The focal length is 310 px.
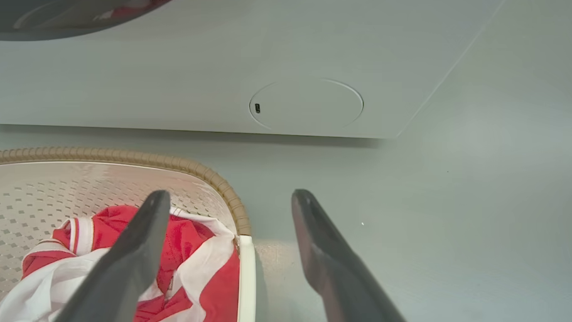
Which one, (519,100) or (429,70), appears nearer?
(429,70)

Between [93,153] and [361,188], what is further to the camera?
[361,188]

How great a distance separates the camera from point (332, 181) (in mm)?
349

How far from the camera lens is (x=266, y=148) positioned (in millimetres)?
370

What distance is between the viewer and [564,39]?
423 millimetres

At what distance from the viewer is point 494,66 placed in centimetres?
40.7

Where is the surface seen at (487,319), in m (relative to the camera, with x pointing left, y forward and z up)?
(-0.185, 0.287, -0.145)

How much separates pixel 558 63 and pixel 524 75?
48 millimetres

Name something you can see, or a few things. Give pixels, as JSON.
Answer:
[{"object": "round cover", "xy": [307, 105]}]

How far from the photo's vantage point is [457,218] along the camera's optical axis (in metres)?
0.328

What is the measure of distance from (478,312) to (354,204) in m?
0.149

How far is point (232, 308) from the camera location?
238 mm

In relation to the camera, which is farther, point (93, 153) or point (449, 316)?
point (449, 316)

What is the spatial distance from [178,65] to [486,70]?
1.188 feet

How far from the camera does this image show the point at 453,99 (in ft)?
1.274

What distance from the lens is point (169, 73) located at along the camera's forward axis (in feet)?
0.858

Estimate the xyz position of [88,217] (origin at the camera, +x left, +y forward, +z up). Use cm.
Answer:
(20.0, 28.3, -5.6)
